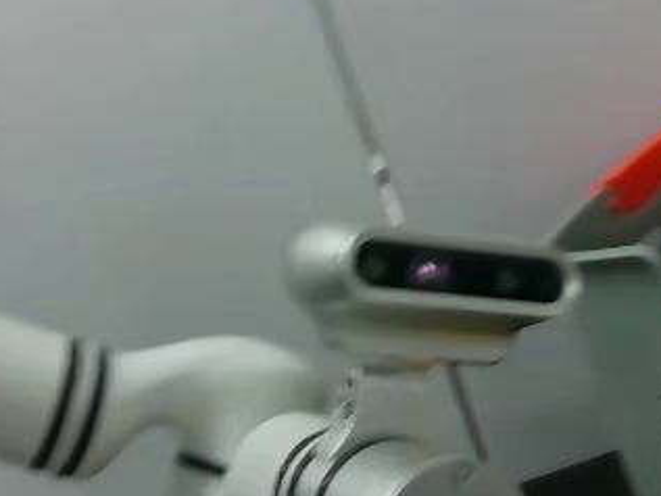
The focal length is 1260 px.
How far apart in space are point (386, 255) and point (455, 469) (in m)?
0.082

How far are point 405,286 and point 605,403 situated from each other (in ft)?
0.621

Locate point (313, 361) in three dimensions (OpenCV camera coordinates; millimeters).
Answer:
(-11, 75, 827)

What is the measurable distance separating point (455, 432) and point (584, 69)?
25.0 centimetres

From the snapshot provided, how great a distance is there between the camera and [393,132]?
0.801m

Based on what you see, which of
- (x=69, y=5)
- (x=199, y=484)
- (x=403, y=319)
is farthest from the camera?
(x=69, y=5)

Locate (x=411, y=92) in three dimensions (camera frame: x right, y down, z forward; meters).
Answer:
(0.051, -0.097, 0.796)

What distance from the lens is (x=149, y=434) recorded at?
0.810m

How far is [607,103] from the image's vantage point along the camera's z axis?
31.81 inches

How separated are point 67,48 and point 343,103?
169 mm

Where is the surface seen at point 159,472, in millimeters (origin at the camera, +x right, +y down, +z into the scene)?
(-112, 147, 822)

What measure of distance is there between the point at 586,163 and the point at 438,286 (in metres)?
0.375

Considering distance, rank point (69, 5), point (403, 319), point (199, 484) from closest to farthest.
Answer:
point (403, 319) < point (199, 484) < point (69, 5)

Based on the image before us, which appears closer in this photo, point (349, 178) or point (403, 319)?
point (403, 319)

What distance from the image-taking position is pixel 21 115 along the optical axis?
0.779m

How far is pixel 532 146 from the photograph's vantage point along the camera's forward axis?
810mm

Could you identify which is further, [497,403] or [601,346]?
[497,403]

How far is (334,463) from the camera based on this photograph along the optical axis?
0.474 m

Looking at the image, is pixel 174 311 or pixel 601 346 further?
pixel 174 311

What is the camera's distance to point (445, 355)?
0.489 metres

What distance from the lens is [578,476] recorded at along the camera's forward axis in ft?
2.649

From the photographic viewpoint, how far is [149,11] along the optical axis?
0.773m

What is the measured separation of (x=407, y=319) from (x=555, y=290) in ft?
0.197
